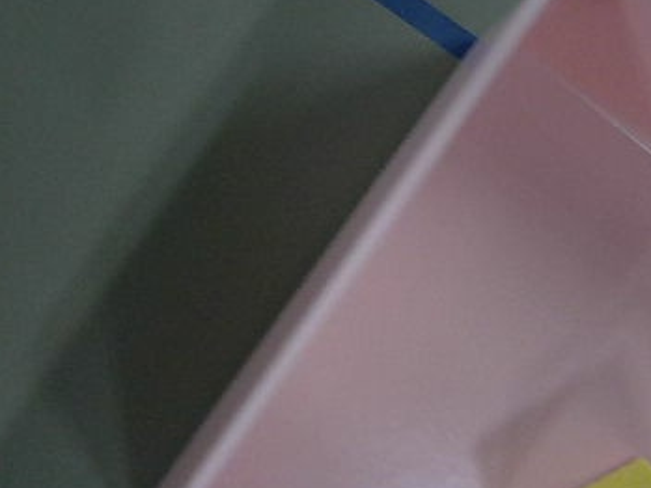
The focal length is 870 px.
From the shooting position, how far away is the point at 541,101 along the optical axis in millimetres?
302

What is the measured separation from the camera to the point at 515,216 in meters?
0.307

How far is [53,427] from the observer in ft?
1.009

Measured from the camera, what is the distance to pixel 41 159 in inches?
11.64

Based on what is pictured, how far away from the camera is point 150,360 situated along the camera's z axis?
0.306 meters

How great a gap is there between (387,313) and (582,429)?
85mm

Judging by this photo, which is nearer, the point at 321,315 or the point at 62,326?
the point at 321,315

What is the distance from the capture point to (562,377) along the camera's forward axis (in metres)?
0.316

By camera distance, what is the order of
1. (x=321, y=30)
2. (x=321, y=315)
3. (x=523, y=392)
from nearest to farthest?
1. (x=321, y=315)
2. (x=321, y=30)
3. (x=523, y=392)

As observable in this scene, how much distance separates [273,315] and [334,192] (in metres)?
0.048

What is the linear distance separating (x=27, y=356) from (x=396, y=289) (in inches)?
5.05

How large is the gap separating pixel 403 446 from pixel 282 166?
4.31 inches

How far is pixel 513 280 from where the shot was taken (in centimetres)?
31.0

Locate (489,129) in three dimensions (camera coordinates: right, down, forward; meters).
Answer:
(0.058, -0.041, 0.302)

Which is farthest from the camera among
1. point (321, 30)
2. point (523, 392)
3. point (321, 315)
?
point (523, 392)

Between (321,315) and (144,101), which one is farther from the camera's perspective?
(144,101)

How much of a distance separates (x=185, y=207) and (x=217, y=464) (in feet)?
0.371

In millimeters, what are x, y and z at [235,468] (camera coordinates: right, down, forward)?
(-31, 79, 314)

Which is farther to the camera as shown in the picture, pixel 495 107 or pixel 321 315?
pixel 495 107

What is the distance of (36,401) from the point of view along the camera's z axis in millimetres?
306

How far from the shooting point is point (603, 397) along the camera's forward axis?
12.52 inches

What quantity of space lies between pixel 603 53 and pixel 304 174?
107 mm

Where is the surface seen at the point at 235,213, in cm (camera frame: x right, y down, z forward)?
(-3.1, -1.1, 30.1)
